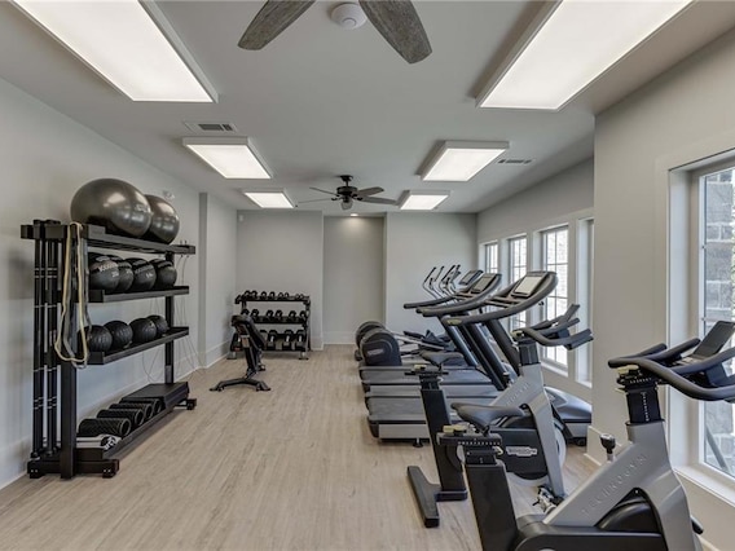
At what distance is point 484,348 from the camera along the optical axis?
2971 millimetres

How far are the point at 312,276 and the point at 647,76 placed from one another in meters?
6.15

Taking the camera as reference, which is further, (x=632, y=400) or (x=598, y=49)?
(x=598, y=49)

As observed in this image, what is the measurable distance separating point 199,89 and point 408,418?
3018mm

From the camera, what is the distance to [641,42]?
2.24 m

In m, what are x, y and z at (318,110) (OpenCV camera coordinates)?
(-0.38, -1.27, 3.18)

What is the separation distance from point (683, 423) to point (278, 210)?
6.72m

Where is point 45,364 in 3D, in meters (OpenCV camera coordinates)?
(-2.26, 0.62, 2.82)

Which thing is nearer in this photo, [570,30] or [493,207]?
[570,30]

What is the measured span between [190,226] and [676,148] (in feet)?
18.1

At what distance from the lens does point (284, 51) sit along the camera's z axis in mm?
2339

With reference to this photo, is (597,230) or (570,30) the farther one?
(597,230)

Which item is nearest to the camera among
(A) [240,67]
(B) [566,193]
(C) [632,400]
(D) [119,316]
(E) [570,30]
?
(C) [632,400]

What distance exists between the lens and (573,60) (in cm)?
242

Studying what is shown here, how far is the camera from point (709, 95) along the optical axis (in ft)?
7.49

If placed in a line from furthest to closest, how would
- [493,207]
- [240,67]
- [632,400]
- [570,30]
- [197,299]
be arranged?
[493,207] → [197,299] → [240,67] → [570,30] → [632,400]

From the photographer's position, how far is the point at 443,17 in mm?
2088

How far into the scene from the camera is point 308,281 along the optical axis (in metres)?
7.99

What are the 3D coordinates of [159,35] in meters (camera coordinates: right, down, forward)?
(-1.08, -1.25, 2.12)

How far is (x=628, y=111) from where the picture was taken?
9.62ft

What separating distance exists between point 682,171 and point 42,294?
4241mm

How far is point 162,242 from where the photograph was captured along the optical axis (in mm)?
3932

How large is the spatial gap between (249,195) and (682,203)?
524 cm
